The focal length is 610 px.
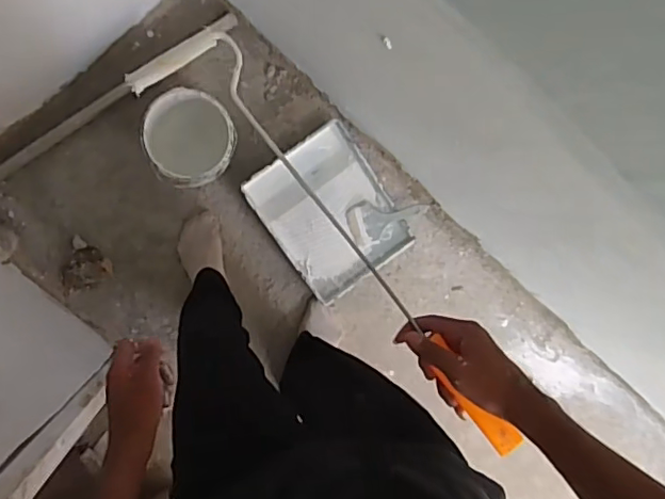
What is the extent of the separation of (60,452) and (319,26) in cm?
84.6

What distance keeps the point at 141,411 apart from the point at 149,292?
0.893 meters

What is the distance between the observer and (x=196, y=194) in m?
1.458

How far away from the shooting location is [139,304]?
58.44 inches

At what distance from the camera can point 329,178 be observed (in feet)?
4.919

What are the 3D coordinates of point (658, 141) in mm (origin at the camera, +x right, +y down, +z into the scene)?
(319, -106, 596)

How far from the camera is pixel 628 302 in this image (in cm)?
114.4

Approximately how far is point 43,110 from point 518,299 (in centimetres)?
126.9

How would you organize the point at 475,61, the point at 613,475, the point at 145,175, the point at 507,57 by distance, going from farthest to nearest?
the point at 145,175, the point at 475,61, the point at 507,57, the point at 613,475

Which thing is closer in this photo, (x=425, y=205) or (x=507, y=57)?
(x=507, y=57)

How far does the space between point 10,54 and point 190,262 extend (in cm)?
56.7

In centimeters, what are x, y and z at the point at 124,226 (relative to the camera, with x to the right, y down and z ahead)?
(-50.4, -5.5, 147.4)

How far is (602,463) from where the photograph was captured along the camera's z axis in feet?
1.819

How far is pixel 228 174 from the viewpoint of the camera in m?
1.402

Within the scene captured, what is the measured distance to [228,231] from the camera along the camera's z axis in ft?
4.852

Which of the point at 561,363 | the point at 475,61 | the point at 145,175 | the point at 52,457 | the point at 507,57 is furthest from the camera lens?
the point at 561,363

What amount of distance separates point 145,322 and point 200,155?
428mm

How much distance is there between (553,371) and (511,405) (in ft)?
3.875

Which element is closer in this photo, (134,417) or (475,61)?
(134,417)

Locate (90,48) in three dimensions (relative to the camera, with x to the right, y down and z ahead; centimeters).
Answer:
(-52.9, -43.8, 132.7)

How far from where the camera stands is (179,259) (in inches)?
57.53

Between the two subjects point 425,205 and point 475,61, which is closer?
point 475,61

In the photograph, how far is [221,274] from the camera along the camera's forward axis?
1.420 meters
